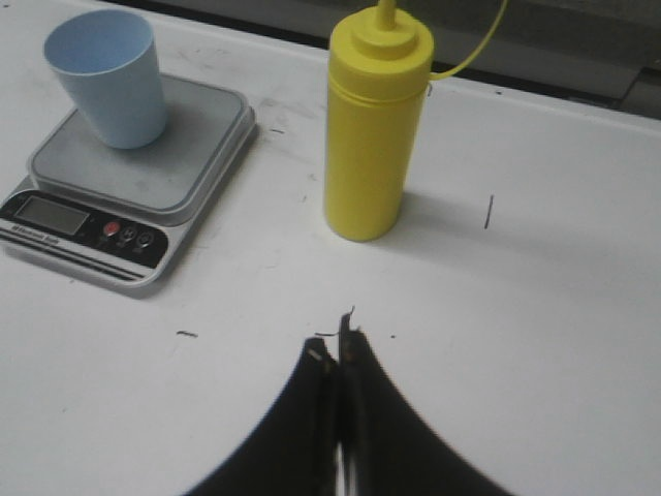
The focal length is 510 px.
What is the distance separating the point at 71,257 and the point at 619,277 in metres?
0.417

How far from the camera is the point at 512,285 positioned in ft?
1.298

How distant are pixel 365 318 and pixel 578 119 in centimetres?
30.7

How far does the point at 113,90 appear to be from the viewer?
0.355m

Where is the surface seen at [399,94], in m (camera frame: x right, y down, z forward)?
(0.041, -0.081, 0.294)

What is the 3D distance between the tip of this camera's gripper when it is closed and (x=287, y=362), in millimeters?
249

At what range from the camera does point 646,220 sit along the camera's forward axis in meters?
0.433

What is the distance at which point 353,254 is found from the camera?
41.0cm

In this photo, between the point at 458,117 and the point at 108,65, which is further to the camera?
the point at 458,117

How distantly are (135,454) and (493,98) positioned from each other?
444mm

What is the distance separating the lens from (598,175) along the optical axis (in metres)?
0.463

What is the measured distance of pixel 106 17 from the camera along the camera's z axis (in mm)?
384

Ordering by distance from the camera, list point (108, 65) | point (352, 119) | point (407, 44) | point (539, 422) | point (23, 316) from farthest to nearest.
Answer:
point (108, 65) > point (23, 316) > point (539, 422) > point (352, 119) > point (407, 44)

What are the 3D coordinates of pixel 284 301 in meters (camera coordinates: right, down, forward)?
(-0.033, 0.049, 0.384)

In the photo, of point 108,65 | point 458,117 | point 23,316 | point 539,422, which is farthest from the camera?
point 458,117

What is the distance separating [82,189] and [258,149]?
0.153m

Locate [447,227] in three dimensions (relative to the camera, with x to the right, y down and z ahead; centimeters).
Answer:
(10.1, -0.7, 42.7)

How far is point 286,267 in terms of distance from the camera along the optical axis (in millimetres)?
401

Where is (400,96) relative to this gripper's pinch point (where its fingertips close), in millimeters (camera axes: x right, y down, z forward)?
(39, -113, 179)

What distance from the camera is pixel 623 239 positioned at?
1.386 feet

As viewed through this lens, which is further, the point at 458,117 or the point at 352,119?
the point at 458,117

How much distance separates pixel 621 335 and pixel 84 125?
0.453 meters

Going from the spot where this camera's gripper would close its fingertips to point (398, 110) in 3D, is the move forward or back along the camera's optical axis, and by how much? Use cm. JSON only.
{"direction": "forward", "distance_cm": 18.6}

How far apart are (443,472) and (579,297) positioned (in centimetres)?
37.1

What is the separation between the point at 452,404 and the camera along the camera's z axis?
1.120 feet

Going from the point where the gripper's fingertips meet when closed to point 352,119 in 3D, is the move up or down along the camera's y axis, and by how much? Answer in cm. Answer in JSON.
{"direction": "up", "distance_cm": 10.3}

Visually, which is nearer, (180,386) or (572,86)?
(180,386)
